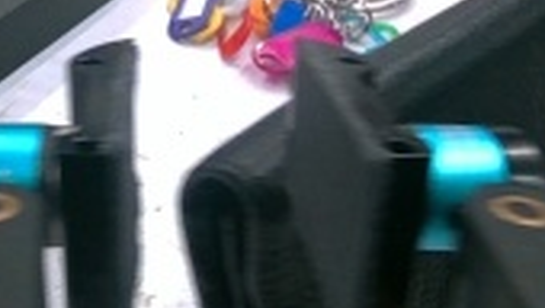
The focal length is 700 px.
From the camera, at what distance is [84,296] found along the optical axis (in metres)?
0.085

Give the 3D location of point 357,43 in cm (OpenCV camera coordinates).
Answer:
(3.8, -5.2, 33.3)

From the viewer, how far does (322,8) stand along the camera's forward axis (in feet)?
1.137

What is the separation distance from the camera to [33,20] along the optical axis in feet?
0.946

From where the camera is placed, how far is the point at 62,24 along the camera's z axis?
1.022 feet

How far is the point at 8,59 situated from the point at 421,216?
0.803ft

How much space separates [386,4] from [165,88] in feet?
0.476

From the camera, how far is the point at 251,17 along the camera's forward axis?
1.064ft

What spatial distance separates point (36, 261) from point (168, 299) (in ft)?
0.495

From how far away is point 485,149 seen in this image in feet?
0.274

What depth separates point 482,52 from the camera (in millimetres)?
156

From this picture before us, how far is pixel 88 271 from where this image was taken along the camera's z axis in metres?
0.083

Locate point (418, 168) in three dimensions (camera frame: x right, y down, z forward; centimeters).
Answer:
(1.4, 0.1, 7.5)

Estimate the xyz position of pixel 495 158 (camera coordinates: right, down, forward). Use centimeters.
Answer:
(2.4, 0.0, 8.3)

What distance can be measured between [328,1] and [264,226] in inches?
10.72

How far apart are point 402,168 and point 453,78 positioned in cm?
7.5

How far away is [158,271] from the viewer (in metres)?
0.217
